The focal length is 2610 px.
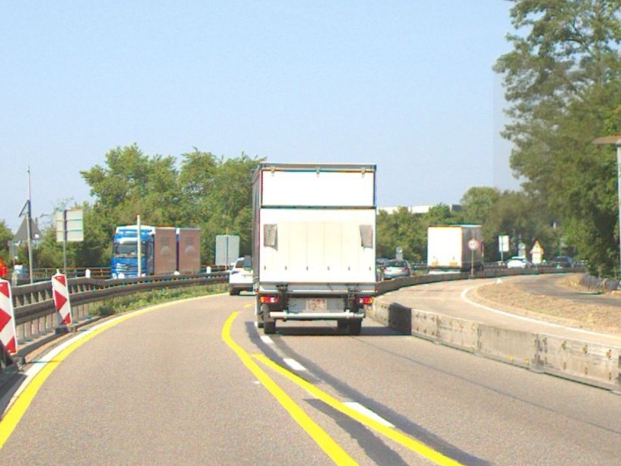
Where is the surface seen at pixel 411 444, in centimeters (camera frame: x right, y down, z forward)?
(84, 176, 2188)

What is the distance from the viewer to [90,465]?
63.9 feet

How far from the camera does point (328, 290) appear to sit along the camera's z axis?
50.4 m

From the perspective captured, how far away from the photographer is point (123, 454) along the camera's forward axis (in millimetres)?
20440

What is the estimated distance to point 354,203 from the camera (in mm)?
50511

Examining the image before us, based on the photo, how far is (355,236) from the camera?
50.4 meters

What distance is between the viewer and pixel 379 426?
24.3 metres

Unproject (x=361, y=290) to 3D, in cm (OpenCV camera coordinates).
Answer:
(99, 110, 5043)

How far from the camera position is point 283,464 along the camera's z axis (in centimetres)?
1970

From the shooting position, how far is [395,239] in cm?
5058

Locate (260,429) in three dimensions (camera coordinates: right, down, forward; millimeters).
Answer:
(-459, 1769, 23662)

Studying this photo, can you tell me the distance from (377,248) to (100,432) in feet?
90.1

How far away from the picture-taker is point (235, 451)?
21001 mm
